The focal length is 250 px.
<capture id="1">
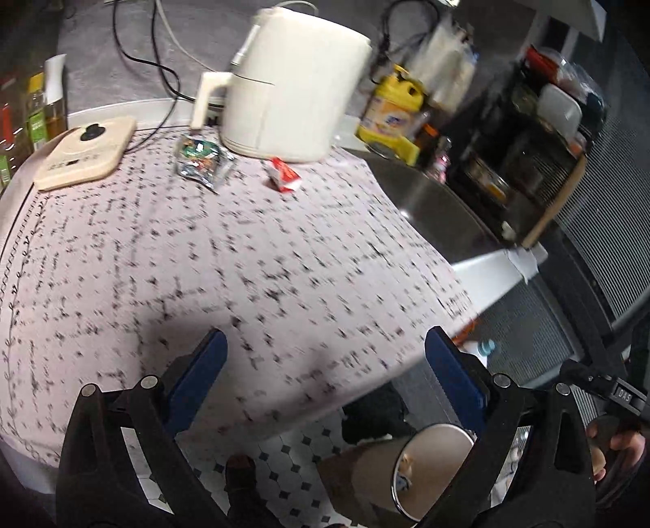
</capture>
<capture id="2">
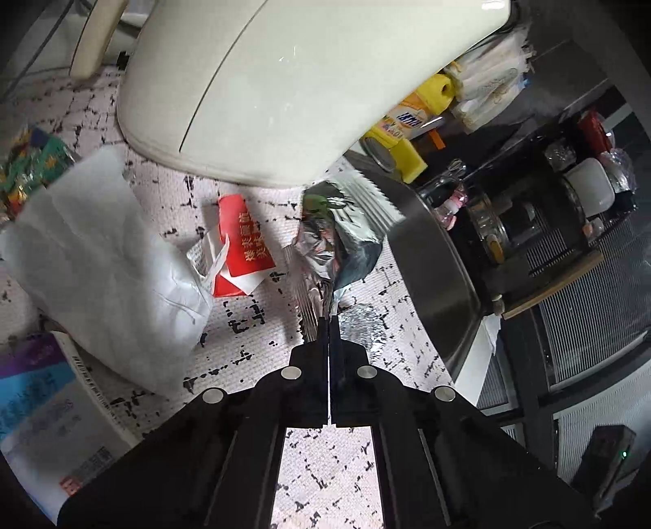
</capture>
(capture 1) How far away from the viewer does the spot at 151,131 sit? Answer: Around 36.1 cm.
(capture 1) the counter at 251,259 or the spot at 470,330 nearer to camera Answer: The nearer one is the counter at 251,259.
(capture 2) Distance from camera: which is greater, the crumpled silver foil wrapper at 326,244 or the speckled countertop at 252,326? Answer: The more distant is the speckled countertop.
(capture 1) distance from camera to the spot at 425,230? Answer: Somewhere near 69.5 cm.
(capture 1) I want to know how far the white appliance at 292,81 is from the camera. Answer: Somewhere near 28.8 cm.
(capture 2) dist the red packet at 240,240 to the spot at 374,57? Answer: Roughly 12.9 cm in a straight line.
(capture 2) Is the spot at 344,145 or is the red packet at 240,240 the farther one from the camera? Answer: The spot at 344,145 is farther.
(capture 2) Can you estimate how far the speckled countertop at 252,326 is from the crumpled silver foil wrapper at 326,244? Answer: Somewhere around 6.7 cm.
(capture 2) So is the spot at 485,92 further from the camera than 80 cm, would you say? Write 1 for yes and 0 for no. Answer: 0
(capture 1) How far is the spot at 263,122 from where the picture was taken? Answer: It's 32.9 cm away.
